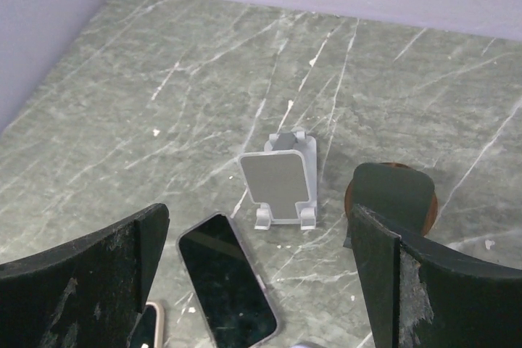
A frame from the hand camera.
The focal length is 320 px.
Question: Assuming the axes x right, y forward, z up, what is the location of the black phone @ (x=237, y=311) in inches relative to the camera?
Answer: -1.3, 13.1, -5.8

